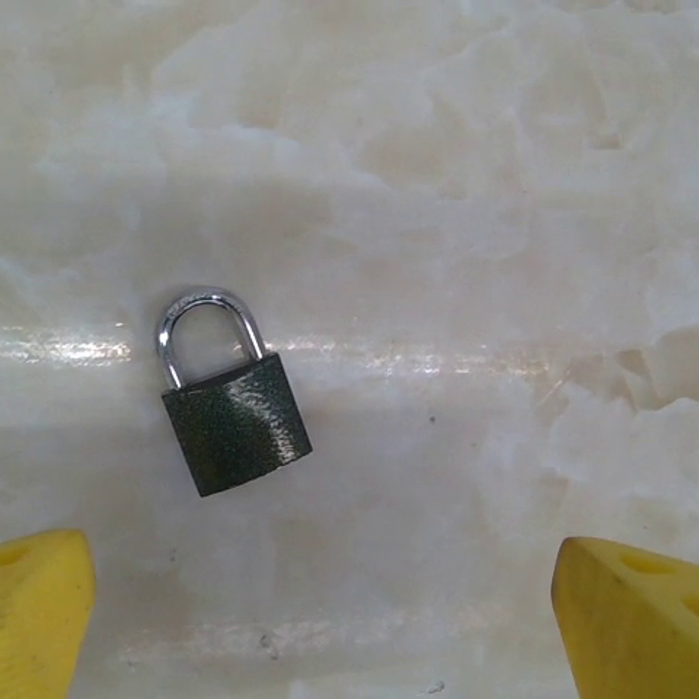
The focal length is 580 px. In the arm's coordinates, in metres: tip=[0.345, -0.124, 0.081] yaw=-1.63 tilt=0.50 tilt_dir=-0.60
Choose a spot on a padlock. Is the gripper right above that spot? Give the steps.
Padlock: pixel (236, 421)
Where the gripper would land: (264, 481)
Offset right in the image ≈ -0.007 m
Offset up in the image ≈ 0.016 m
Image right, in the arm's axes = (cos(yaw), sin(yaw)) = (cos(-1.63), sin(-1.63)) = (-0.059, -0.998)
Image up, in the arm's axes = (-sin(yaw), cos(yaw)) = (0.998, -0.059)
Move = offset right × image right + offset up × image up = -0.007 × (-0.059, -0.998) + 0.016 × (0.998, -0.059) = (0.016, 0.006) m
Target = tip + move = (0.345, -0.124) + (0.016, 0.006) = (0.361, -0.118) m
Distance to move = √(0.016² + 0.006²) = 0.017 m
Lined up (within 0.02 m)? 0.017 < 0.02, so yes
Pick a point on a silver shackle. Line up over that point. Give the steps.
Silver shackle: pixel (207, 294)
Where the gripper would land: (264, 481)
Offset right in the image ≈ -0.014 m
Offset up in the image ≈ 0.048 m
Image right, in the arm's axes = (cos(yaw), sin(yaw)) = (cos(-1.63), sin(-1.63)) = (-0.059, -0.998)
Image up, in the arm's axes = (-sin(yaw), cos(yaw)) = (0.998, -0.059)
Move = offset right × image right + offset up × image up = -0.014 × (-0.059, -0.998) + 0.048 × (0.998, -0.059) = (0.049, 0.011) m
Target = tip + move = (0.345, -0.124) + (0.049, 0.011) = (0.394, -0.113) m
Distance to move = √(0.049² + 0.011²) = 0.050 m
Lined up before moving (within 0.02 m)? 0.050 ≥ 0.02, so no
